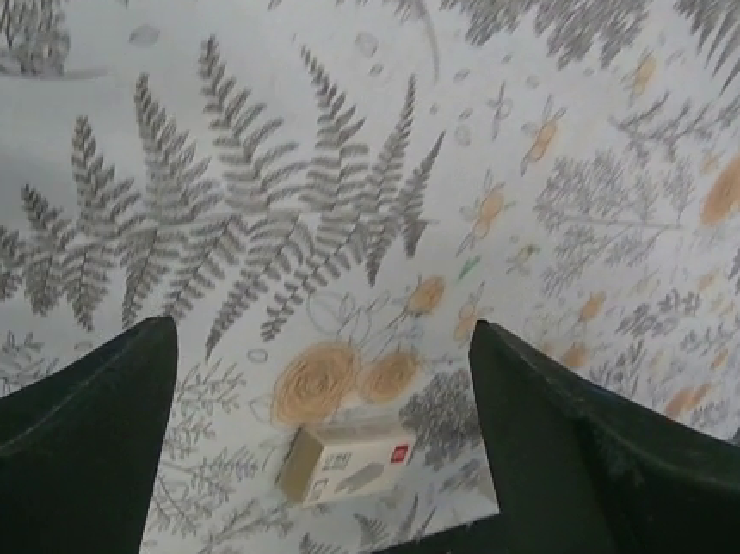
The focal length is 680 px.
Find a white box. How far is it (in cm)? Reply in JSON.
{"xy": [336, 461], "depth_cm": 26.4}
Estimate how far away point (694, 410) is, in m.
0.579
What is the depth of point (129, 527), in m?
0.114
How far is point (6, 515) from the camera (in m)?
0.071
